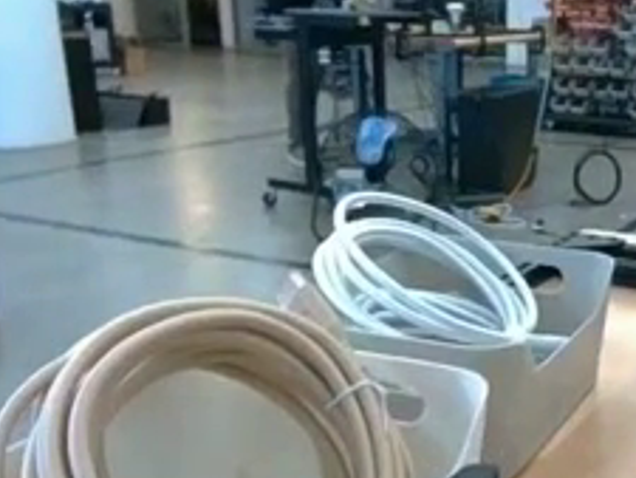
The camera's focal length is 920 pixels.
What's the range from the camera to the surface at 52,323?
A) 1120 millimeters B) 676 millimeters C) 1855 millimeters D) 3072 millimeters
D

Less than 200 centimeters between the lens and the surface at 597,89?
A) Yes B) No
B

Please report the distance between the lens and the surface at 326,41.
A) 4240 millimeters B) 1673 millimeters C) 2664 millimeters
A

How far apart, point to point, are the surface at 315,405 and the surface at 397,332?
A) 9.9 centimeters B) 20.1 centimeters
A

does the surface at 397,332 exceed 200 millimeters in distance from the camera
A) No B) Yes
B

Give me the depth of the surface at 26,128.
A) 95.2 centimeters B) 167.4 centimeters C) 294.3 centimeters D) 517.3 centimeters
D

